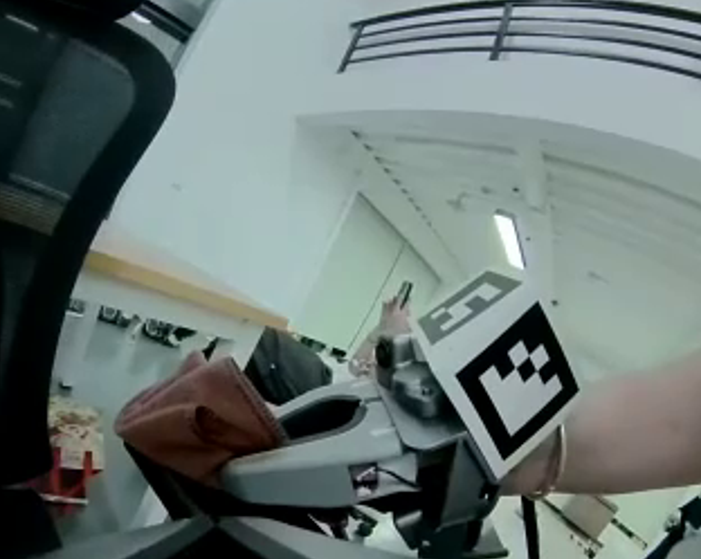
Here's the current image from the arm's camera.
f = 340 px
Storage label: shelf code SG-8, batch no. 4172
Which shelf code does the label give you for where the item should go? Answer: SG-8
Which is at less depth: point x=405, y=425 or point x=338, y=355? Answer: Point x=405, y=425
Estimate the extra distance from the camera to point x=439, y=138 compared with the cloth near x=198, y=411. Answer: 3.012 m
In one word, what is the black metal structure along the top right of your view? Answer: railing
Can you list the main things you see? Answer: chair, gripper, cloth, marker cube, arm, railing, ceiling light
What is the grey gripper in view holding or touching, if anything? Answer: a reddish-brown cloth
